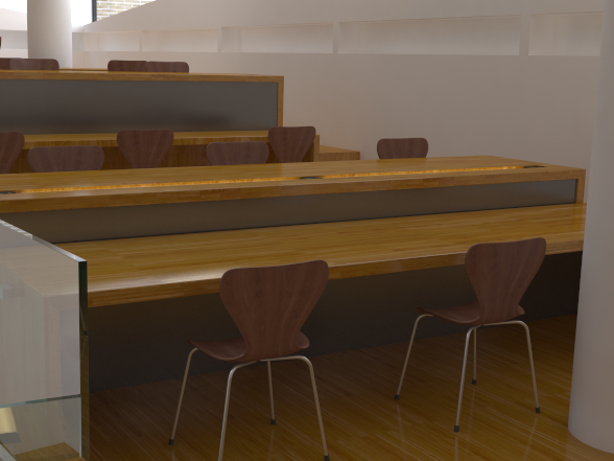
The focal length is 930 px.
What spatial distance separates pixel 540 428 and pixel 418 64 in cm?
401

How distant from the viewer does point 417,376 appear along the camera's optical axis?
397 centimetres

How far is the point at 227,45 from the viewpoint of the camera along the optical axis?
969 centimetres

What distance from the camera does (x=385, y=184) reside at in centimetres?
430

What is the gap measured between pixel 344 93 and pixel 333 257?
4.56m

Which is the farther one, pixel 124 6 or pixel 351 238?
pixel 124 6

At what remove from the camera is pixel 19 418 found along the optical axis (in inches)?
95.9

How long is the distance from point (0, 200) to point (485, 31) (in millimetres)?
4247

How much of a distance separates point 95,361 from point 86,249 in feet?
1.62

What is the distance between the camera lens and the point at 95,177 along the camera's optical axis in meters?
4.09

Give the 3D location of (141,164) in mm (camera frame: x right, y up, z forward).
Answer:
(-1066, 424, 5933)

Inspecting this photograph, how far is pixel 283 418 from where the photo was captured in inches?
136

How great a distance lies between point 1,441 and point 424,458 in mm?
1422

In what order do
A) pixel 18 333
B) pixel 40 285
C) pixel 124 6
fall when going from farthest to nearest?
pixel 124 6, pixel 18 333, pixel 40 285

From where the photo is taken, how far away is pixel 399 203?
437 cm

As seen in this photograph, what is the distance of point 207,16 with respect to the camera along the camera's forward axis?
9877mm

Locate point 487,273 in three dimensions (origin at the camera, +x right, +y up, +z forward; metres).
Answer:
(0.65, -0.15, 3.35)

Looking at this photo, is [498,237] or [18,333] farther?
[498,237]

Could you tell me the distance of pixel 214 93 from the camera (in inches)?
271

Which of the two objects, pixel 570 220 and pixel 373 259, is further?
pixel 570 220

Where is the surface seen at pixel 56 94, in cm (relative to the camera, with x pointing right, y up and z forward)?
(-170, 92, 625)

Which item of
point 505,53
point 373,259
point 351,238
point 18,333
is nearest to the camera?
point 18,333

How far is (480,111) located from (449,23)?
35.9 inches
